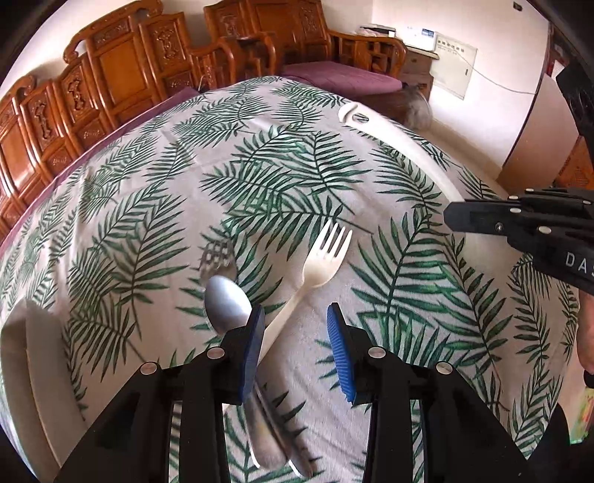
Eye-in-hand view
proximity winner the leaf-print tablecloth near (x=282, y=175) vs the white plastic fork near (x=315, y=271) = white plastic fork
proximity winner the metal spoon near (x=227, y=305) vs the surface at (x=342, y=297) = metal spoon near (x=227, y=305)
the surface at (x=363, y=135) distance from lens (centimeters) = 26.9
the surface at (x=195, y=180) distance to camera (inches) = 8.9
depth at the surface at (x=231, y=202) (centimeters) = 20.5
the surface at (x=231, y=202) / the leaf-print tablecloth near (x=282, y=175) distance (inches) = 2.3
